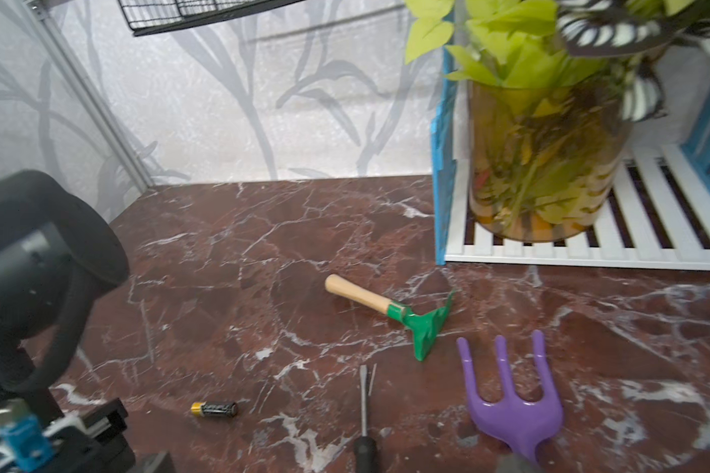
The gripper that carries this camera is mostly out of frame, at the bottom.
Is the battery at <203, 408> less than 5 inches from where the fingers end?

no

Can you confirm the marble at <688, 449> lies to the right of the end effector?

yes

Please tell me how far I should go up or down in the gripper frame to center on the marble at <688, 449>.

down by 13.2 centimeters

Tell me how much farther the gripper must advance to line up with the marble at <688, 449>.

11.0 centimeters

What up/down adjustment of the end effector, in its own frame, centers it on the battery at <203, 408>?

down by 19.1 centimeters

